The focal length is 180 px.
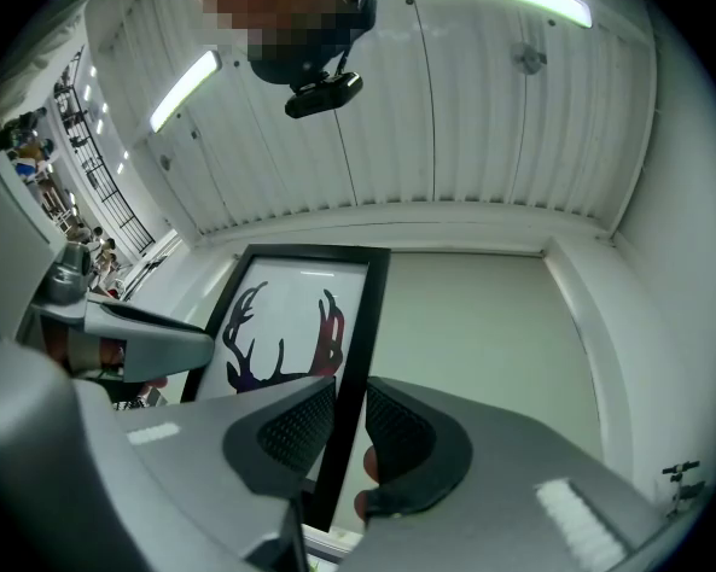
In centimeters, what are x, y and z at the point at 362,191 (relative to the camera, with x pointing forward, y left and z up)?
(162.6, -5.2, 91.1)

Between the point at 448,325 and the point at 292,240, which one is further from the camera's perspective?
the point at 292,240

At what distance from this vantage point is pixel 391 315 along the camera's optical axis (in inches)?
53.26

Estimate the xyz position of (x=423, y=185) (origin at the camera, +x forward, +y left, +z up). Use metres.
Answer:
(1.465, -0.590, 0.903)

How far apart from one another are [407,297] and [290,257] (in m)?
1.376

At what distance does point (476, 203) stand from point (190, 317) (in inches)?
125.28

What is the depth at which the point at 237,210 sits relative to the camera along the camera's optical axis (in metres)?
2.013

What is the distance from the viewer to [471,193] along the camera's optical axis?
140.1 centimetres

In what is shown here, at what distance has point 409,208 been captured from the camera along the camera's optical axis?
1654mm

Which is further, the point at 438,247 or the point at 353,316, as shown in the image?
the point at 438,247

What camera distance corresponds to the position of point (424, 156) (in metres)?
1.283

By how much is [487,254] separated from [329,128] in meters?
1.892

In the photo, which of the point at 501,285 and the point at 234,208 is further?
the point at 234,208

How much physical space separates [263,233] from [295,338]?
244.0 cm

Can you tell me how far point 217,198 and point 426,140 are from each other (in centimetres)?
251.7

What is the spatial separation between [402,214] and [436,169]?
52.5cm

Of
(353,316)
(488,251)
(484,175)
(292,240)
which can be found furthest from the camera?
(292,240)

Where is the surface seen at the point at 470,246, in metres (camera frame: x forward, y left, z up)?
(1.506, -1.030, 0.359)

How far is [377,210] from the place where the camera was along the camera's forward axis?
5.734 ft

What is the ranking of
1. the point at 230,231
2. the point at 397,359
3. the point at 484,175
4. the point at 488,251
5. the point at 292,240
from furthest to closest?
the point at 230,231 → the point at 292,240 → the point at 488,251 → the point at 484,175 → the point at 397,359

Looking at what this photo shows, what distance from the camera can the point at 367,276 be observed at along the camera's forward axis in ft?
0.446

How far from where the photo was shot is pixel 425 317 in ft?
4.228

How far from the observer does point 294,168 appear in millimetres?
1549
